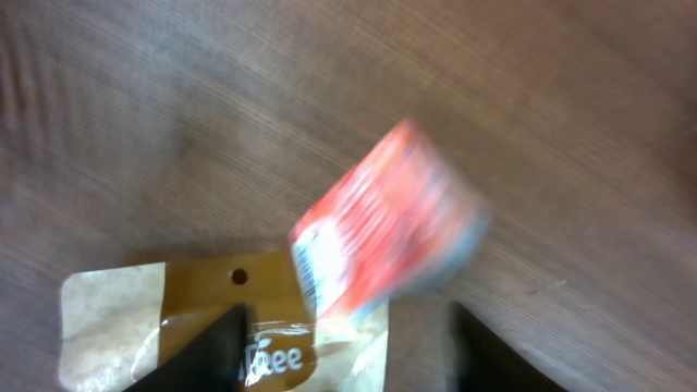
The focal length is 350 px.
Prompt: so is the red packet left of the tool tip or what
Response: no

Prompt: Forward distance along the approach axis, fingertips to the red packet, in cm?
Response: 10.1 centimetres

